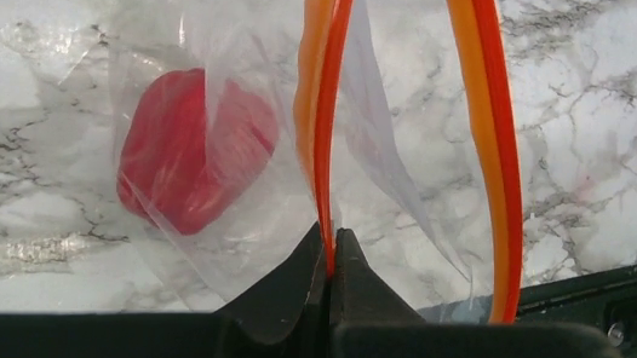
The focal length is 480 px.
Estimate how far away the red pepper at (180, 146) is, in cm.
28.4
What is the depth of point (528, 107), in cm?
43.6
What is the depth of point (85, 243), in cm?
29.5
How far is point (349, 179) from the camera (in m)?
0.37
